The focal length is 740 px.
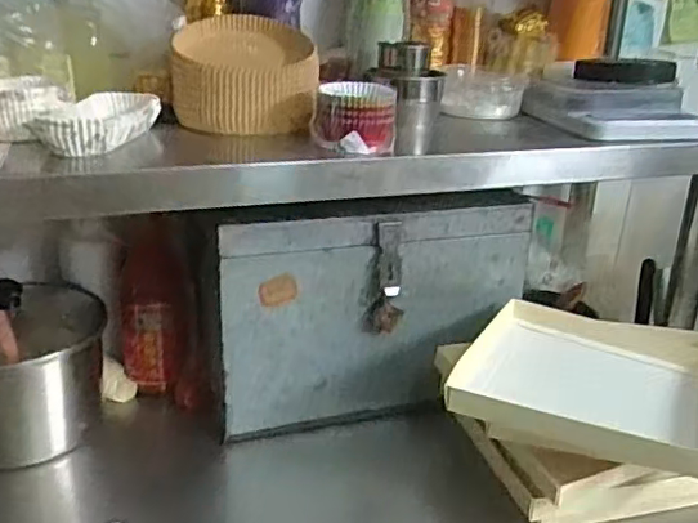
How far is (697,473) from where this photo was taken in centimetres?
58.2

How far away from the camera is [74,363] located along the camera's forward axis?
30.03 inches

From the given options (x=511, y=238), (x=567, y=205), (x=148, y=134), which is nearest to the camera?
(x=148, y=134)

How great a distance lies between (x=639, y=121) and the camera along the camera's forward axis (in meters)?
0.801

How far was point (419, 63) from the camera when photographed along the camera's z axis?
2.664ft

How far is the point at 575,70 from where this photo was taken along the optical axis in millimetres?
866

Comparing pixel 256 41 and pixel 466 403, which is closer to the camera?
pixel 466 403

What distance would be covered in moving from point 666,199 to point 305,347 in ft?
2.018

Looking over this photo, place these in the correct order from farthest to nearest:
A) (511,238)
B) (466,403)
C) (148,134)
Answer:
(511,238) → (148,134) → (466,403)

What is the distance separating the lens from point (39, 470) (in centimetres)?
79.0

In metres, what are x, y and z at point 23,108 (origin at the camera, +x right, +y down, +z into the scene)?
(-0.297, -0.139, 0.672)

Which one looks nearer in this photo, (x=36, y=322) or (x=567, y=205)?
(x=36, y=322)

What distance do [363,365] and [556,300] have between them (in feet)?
1.185

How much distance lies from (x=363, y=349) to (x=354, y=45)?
364 millimetres

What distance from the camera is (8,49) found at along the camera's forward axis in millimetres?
744

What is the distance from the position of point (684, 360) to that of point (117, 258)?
2.032ft

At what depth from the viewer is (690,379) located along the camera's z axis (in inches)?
28.92

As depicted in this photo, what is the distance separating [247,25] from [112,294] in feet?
1.111

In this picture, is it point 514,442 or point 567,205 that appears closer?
point 514,442

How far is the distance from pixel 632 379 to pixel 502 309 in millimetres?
155

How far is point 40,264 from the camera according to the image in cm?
91.5

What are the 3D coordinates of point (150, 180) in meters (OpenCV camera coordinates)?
(-0.181, -0.073, 0.668)

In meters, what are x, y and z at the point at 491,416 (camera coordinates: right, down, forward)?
(0.127, 0.138, 0.657)
